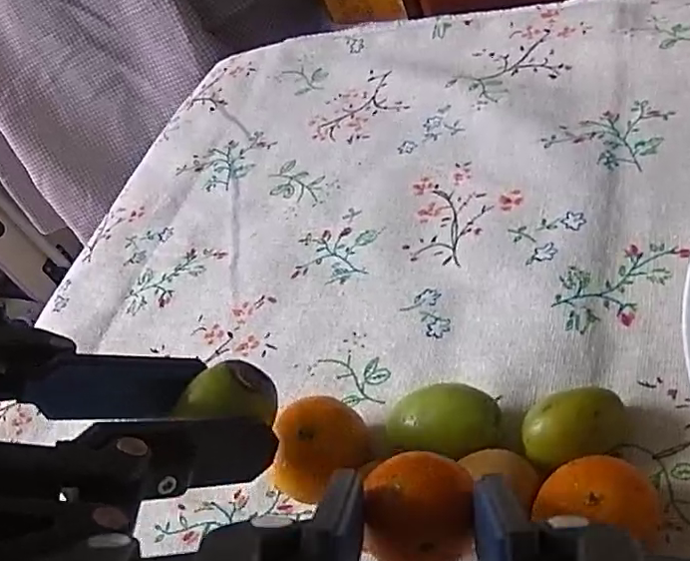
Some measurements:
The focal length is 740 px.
Find the distance between pixel (678, 115) and the camera.
Approximately 287 mm.
Out of pixel (153, 374) and pixel (184, 487), which one is the farther away?
It would be pixel (153, 374).
Is the camera closer to pixel (58, 210) than to pixel (75, 297)?
No
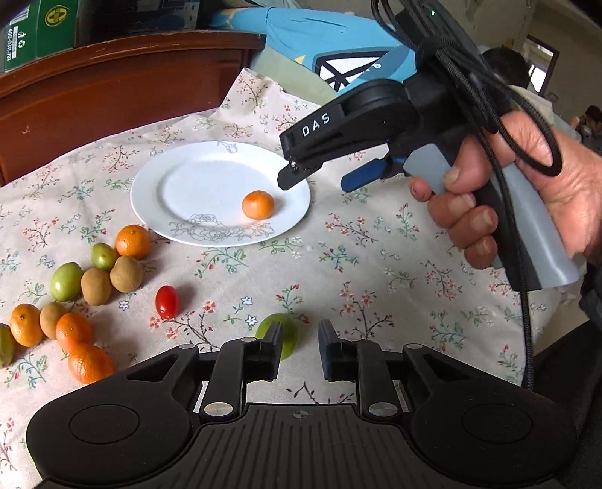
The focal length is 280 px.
Find the distance between pixel (514, 178) and the camera.
Approximately 114 mm.
Out of pixel (318, 451) and pixel (303, 142), which one is the farther away?
It would be pixel (303, 142).
Is the camera closer to pixel (219, 456) than to pixel (417, 312)?
Yes
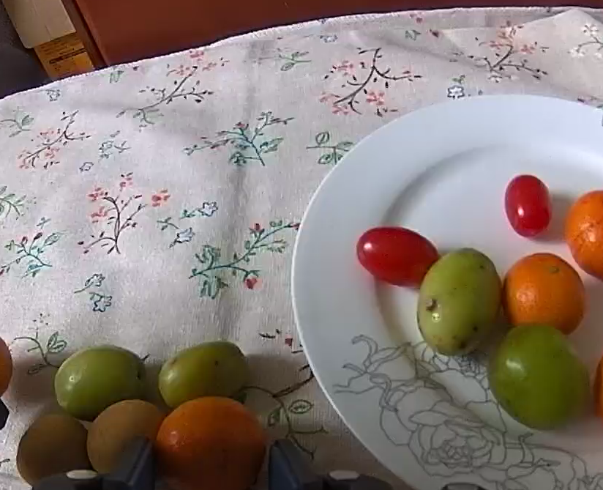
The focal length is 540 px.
Find the distance between pixel (443, 40) and the camera.
Approximately 323 mm.
Out of pixel (583, 458) and pixel (102, 99), which one is the farther away?
It would be pixel (102, 99).
Is the camera closer to pixel (213, 47) than to pixel (58, 328)?
No
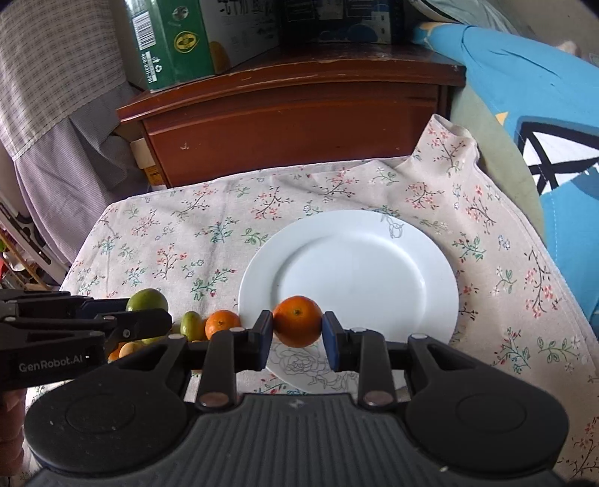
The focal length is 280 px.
Find the distance between pixel (459, 200) and the camera.
Approximately 294 mm.
Out of pixel (164, 358) and pixel (266, 136), which one is the farther away?
It would be pixel (266, 136).
Is the camera closer to pixel (187, 422) than to pixel (398, 248)?
Yes
